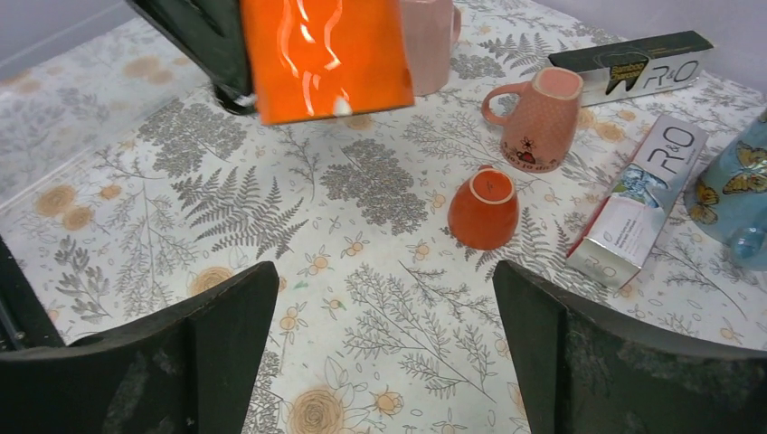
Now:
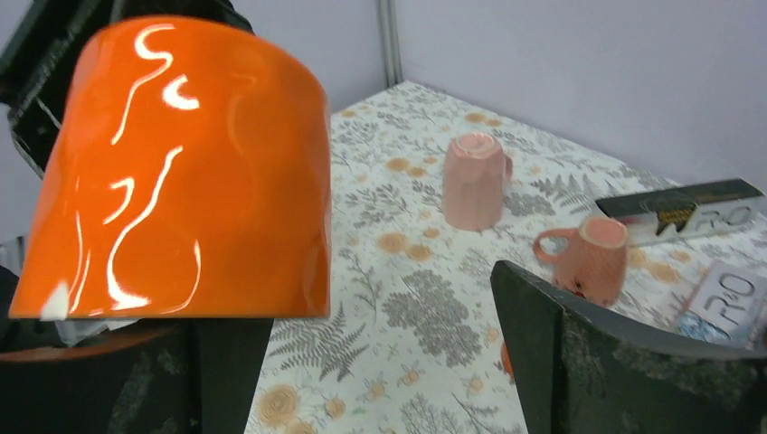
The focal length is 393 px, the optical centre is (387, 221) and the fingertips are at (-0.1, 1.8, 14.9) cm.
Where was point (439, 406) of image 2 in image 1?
[385, 273]
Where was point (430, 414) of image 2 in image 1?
[376, 282]
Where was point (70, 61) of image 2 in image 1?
out of view
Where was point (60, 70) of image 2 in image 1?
out of view
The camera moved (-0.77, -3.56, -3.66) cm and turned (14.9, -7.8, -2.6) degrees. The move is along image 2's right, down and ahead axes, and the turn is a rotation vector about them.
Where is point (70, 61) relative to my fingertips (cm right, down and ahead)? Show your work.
Same point in image 1: out of view, so can't triangulate
Estimated depth ~ 16.5 cm
Right of the camera ~ -13.5 cm
Down from the camera ~ -6.8 cm
Offset = (right, down, depth) - fingertips = (-13.5, -6.8, 16.5) - (-0.1, 1.8, 14.9) = (-13.4, -8.6, 1.6) cm
Between the fingers? no
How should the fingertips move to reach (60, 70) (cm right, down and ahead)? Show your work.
Same point in image 1: out of view, so can't triangulate
Estimated depth ~ 16.6 cm
Right of the camera ~ -14.0 cm
Down from the camera ~ -6.5 cm
Offset = (right, down, depth) - fingertips = (-14.0, -6.5, 16.6) - (-0.1, 1.8, 14.9) = (-13.9, -8.3, 1.7) cm
Between the fingers? no
